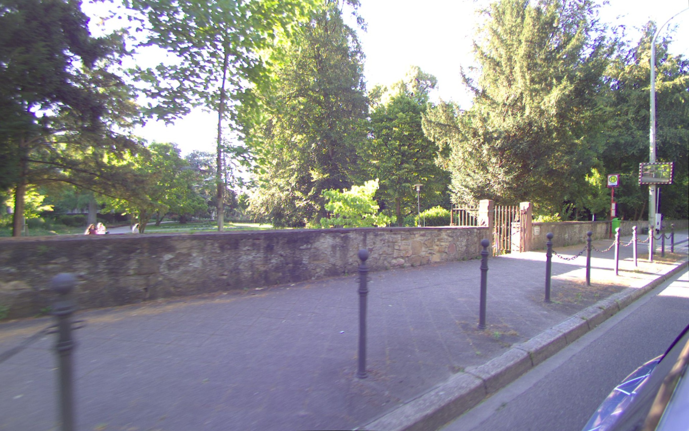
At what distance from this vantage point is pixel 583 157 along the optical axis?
1702 centimetres

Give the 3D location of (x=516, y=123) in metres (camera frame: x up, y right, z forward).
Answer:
(2.94, 6.15, 12.39)

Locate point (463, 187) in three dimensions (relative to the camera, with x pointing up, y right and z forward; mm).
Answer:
(916, 4891, 14139)

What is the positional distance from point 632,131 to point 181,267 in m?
34.3

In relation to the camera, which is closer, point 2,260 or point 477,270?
point 2,260

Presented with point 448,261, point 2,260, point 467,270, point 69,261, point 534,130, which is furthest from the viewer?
point 534,130

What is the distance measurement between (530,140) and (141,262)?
42.2ft

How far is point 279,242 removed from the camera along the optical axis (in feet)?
19.9

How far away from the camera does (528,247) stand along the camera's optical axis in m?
12.0

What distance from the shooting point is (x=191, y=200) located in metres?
63.0

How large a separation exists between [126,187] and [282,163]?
1897 cm

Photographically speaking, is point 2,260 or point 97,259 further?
point 97,259

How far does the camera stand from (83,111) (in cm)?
986

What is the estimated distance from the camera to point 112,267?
455cm

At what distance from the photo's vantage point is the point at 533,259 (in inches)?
385

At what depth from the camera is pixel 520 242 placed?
485 inches

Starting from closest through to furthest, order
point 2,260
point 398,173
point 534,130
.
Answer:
point 2,260 < point 534,130 < point 398,173

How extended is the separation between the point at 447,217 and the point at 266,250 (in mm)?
24509

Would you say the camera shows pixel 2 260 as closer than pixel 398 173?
Yes

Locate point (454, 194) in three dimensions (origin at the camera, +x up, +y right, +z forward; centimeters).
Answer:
(68, 486, 1505)

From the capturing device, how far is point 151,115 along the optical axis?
6738mm

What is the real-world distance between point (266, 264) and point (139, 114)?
379 centimetres

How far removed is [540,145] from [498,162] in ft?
6.41
